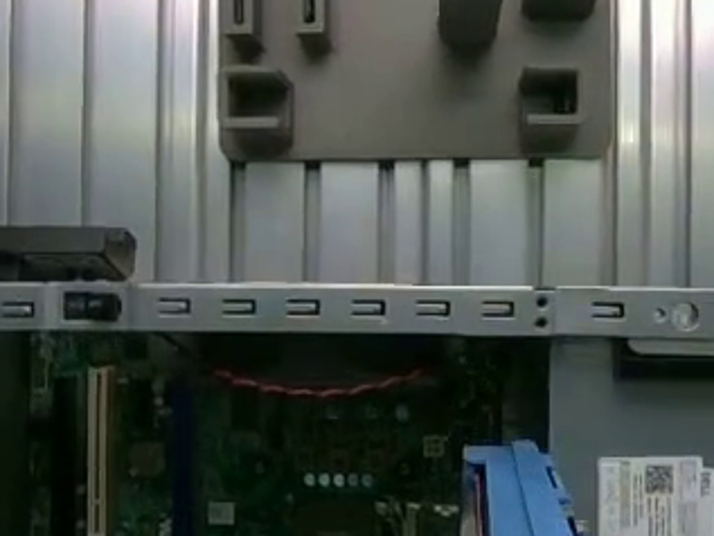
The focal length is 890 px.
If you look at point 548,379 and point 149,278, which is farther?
point 149,278

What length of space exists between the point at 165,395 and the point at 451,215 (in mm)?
175

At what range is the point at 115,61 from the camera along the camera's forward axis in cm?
50.1

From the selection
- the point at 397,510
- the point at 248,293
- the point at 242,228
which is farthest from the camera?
the point at 242,228

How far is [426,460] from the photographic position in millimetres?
453

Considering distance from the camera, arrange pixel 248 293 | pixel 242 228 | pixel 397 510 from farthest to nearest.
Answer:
pixel 242 228 > pixel 397 510 > pixel 248 293

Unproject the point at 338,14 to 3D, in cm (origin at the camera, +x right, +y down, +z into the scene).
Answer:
(-0.9, -13.4, 48.1)

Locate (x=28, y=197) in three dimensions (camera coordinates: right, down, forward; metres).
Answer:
(-0.175, -0.038, 0.503)

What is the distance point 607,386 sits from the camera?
1.017ft

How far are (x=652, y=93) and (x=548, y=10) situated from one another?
0.236ft

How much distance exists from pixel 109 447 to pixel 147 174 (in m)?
0.145

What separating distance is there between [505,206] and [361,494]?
16.9cm

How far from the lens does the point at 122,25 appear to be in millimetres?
501

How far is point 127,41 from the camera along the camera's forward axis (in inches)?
19.72

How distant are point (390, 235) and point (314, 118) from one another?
0.074 m

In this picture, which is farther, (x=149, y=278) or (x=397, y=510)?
(x=149, y=278)

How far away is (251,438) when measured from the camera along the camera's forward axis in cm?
46.5

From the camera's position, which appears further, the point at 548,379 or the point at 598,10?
the point at 598,10

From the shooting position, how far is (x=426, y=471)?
45.3cm

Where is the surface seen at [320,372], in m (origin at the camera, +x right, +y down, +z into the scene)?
(-0.012, 0.038, 0.325)

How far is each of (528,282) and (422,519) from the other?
135mm

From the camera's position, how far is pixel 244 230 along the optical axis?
49.2 cm

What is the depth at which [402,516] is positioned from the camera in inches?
17.76
